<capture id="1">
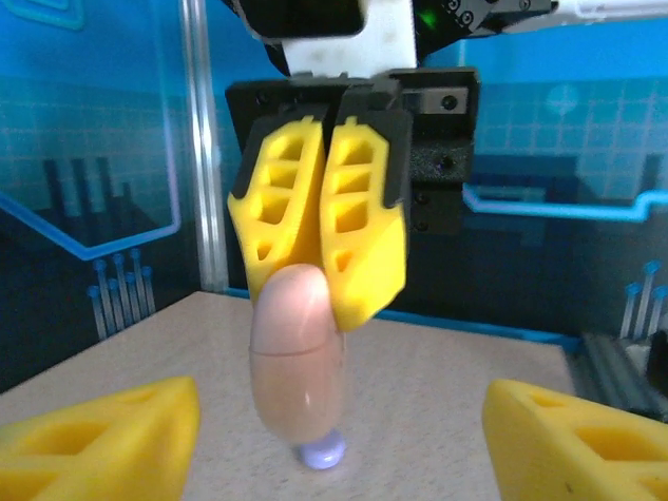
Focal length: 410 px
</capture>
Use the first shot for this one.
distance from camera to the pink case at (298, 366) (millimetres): 99
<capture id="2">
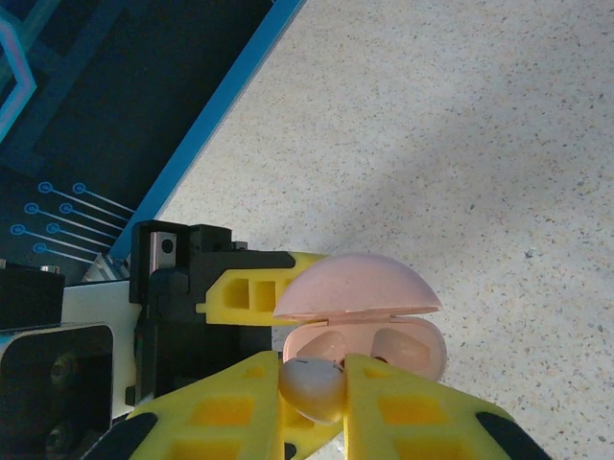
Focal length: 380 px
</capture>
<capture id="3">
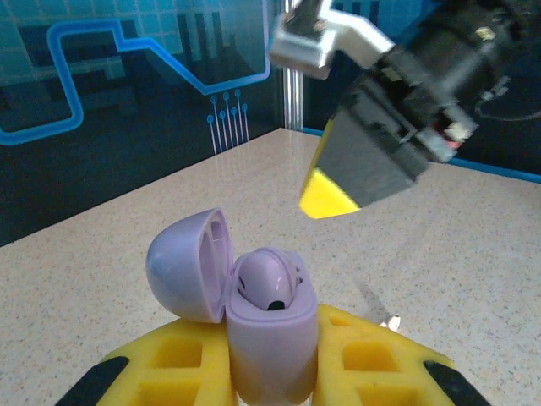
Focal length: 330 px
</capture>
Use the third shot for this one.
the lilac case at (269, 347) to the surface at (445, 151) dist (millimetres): 158
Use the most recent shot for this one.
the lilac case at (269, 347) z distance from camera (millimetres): 62
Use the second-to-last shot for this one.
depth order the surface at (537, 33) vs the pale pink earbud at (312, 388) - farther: surface at (537, 33)
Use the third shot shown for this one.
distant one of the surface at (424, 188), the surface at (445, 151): surface at (424, 188)
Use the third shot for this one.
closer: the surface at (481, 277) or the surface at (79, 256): surface at (481, 277)
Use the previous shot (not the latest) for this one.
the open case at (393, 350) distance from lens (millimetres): 112
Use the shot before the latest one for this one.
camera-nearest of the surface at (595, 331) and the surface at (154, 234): surface at (154, 234)
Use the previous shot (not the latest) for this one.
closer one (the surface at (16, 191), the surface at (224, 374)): surface at (224, 374)
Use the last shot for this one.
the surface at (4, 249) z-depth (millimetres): 495
